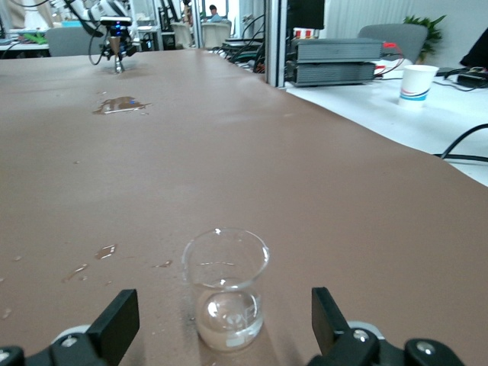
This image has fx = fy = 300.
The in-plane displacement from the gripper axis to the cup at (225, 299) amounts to 0.003 m to the left and 0.028 m down.
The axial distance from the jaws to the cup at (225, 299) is 0.044 m.
